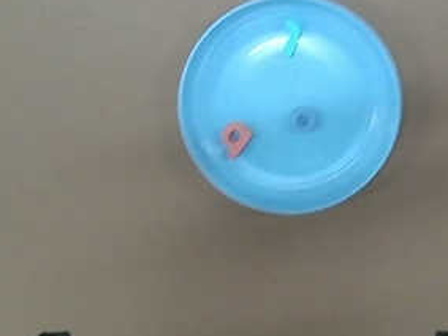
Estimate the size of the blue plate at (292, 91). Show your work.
Physical size ≈ 19.9 cm
Edge pixels: (212, 182), (368, 25)
Size in pixels = √((368 − 212)² + (182 − 25)²) = 221 px
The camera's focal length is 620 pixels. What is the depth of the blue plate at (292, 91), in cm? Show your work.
Depth = focal length × physical size / size in pixels = 620 × 19.9 / 221 = 55.8 cm
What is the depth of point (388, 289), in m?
0.60
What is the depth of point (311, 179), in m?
0.57
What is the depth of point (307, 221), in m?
0.59
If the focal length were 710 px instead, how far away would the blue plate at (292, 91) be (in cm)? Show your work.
Depth = focal length × physical size / size in pixels = 710 × 19.9 / 221 = 63.9 cm
